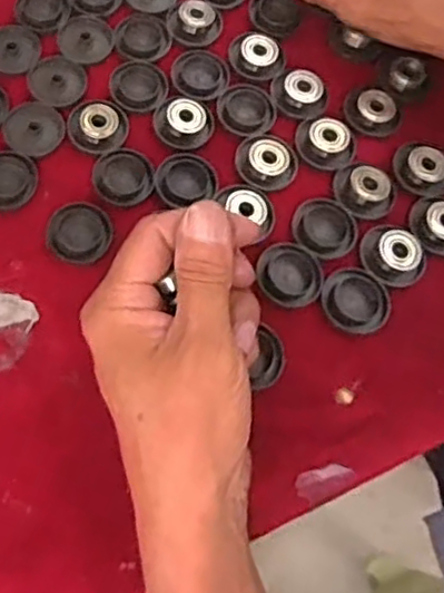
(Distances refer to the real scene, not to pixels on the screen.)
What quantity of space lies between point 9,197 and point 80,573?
0.18 meters

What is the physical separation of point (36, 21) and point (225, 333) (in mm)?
229

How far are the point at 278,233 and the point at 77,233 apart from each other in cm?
10.6

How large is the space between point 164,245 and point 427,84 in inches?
8.49

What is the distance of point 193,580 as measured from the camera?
0.924 ft

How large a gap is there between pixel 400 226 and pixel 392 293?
38 mm

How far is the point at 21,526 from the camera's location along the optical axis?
1.044ft

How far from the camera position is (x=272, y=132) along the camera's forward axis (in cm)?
40.2

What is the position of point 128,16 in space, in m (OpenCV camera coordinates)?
(-0.055, -0.169, 0.405)

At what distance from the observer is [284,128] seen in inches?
15.90

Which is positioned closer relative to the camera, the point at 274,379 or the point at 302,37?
the point at 274,379

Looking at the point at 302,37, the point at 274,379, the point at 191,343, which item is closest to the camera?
the point at 191,343

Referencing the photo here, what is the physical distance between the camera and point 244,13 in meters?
0.43

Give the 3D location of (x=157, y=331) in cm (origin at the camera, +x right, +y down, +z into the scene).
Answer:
(-2.7, 1.3, 29.5)

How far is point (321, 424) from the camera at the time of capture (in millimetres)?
361

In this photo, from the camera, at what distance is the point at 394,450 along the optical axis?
14.45 inches

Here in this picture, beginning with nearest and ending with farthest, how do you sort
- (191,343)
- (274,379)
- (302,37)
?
(191,343) → (274,379) → (302,37)

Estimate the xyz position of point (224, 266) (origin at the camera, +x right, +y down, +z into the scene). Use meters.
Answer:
(0.000, -0.013, 0.296)

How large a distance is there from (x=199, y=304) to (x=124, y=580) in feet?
0.42

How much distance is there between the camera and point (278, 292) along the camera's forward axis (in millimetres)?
373

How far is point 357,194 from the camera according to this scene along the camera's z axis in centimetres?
39.6

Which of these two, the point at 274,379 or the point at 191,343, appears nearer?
the point at 191,343
